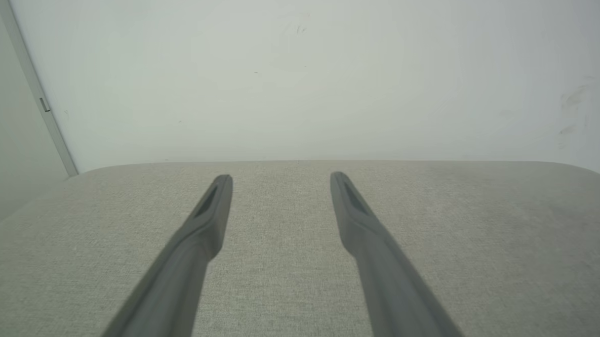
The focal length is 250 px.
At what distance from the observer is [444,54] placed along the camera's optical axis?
0.58m

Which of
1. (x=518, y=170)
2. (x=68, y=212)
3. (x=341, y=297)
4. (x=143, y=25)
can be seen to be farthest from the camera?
(x=143, y=25)

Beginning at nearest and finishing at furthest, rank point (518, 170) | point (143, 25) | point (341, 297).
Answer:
point (341, 297) < point (518, 170) < point (143, 25)

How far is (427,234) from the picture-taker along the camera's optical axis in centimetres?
30.5

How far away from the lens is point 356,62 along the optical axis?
59.0cm

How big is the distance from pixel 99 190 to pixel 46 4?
0.49m

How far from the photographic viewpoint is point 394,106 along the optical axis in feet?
2.10

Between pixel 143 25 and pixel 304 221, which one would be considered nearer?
pixel 304 221

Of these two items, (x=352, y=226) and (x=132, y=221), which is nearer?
(x=352, y=226)

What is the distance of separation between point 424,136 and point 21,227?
0.83 m

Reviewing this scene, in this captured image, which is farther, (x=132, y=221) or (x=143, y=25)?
(x=143, y=25)

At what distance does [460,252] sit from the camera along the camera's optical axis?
27.9 centimetres

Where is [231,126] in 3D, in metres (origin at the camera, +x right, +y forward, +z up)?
(-0.184, 0.660, 0.112)

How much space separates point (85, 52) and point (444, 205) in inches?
32.53

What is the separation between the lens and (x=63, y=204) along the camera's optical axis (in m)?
0.37

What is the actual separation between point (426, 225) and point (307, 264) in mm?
165

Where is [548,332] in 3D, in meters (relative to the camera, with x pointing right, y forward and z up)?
(0.216, 0.207, -0.143)

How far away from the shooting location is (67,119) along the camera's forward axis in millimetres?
643

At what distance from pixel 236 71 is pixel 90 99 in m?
0.40

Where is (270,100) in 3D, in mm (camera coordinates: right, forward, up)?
(-76, 629, 173)

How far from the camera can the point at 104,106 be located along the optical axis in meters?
0.63

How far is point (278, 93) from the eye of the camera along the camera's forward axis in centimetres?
62.1

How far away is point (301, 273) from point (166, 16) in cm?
61.0
